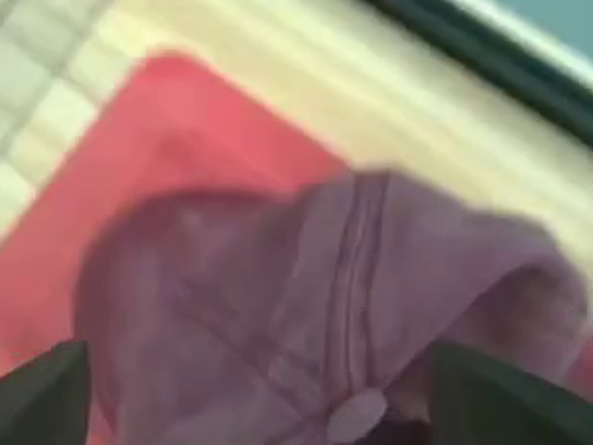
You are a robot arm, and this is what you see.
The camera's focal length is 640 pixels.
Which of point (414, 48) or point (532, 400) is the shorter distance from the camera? Point (532, 400), by the look of it.
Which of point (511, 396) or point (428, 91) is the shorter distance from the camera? Point (511, 396), by the look of it.
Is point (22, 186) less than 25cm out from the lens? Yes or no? no
